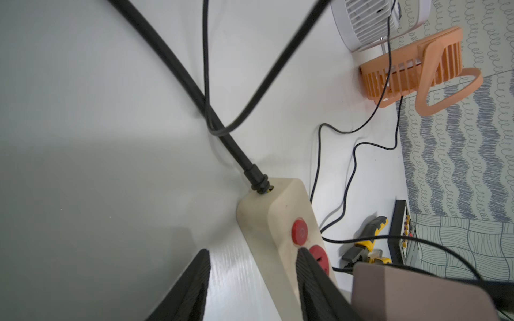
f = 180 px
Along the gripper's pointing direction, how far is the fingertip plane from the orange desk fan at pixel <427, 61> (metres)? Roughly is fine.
0.22 metres
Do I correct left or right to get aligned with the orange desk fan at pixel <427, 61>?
right
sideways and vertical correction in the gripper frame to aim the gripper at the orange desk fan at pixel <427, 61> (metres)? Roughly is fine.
right 0.24 metres and up 0.08 metres
